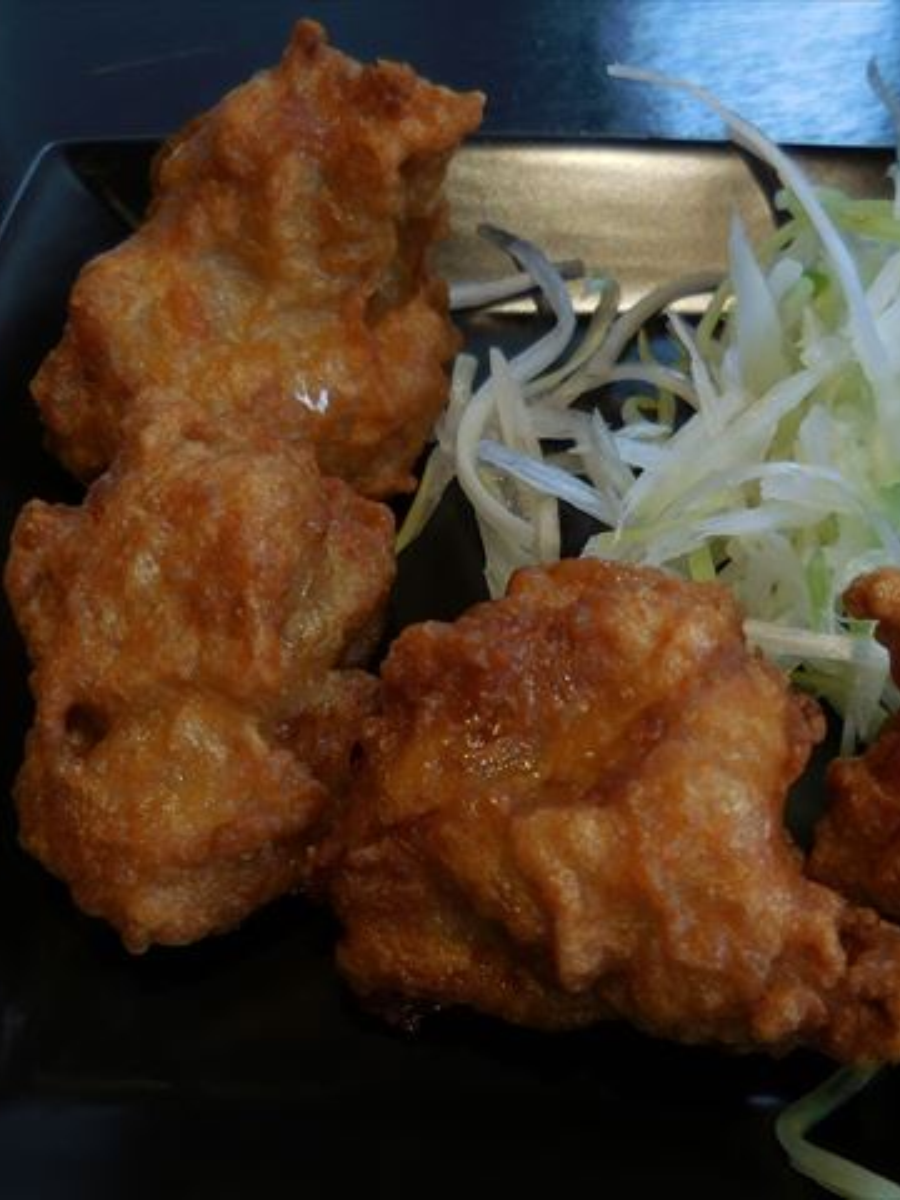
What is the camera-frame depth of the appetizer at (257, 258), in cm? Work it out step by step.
Edge pixels: (317, 24), (320, 462)
Real span parallel to the image plane ~ 6.8 cm
Span in the image = sqrt((320 - 317)**2 + (462 - 24)**2) = 438 px
Focal length ~ 1520 px
Depth = focal length * real span / span in the image = 1520 * 6.8 / 438 = 23.6 cm
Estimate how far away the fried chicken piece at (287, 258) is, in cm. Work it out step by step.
Edge pixels: (317, 24), (320, 462)
Real span parallel to the image plane ~ 6.8 cm
Span in the image = sqrt((320 - 317)**2 + (462 - 24)**2) = 438 px
Depth = focal length * real span / span in the image = 1520 * 6.8 / 438 = 23.6 cm
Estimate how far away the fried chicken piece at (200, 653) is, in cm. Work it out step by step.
Edge pixels: (196, 427), (196, 942)
Real span parallel to the image plane ~ 7.0 cm
Span in the image = 942 - 427 = 515 px
Depth = focal length * real span / span in the image = 1520 * 7.0 / 515 = 20.7 cm
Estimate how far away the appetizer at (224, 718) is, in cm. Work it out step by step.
Edge pixels: (164, 422), (164, 946)
Real span parallel to the image plane ~ 7.1 cm
Span in the image = 946 - 422 = 524 px
Depth = focal length * real span / span in the image = 1520 * 7.1 / 524 = 20.6 cm
